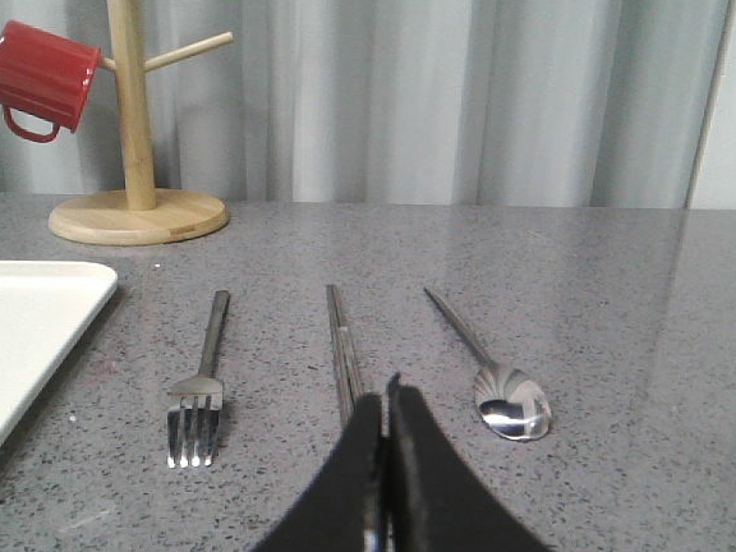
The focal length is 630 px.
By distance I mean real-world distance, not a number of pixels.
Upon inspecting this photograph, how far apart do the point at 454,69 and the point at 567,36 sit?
0.12 metres

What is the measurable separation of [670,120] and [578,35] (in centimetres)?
14.3

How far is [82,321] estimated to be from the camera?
359 mm

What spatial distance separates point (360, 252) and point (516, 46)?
286 millimetres

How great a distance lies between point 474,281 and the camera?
1.574 ft

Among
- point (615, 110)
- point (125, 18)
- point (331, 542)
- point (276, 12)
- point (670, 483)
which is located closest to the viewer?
point (331, 542)

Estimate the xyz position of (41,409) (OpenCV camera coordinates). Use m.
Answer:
(-0.153, 0.063, 0.302)

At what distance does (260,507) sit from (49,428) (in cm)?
11.1

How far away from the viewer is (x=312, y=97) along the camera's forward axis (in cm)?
62.9

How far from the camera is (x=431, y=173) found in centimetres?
67.5

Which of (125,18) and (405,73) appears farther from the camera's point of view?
(405,73)

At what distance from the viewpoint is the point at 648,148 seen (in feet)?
2.25

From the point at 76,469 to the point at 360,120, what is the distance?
0.47 metres

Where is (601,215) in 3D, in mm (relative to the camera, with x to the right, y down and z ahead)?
(252, -66, 678)

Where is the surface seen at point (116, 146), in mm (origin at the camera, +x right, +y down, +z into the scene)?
(-257, -133, 650)

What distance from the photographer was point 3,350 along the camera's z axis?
0.35m

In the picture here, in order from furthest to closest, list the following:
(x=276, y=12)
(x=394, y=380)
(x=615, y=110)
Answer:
(x=615, y=110) → (x=276, y=12) → (x=394, y=380)

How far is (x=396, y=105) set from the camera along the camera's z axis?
0.65m

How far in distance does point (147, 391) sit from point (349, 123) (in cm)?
40.5

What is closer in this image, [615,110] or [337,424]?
[337,424]

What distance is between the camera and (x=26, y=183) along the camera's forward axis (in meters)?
0.66

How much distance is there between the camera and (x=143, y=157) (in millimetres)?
561

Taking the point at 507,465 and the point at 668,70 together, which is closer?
the point at 507,465
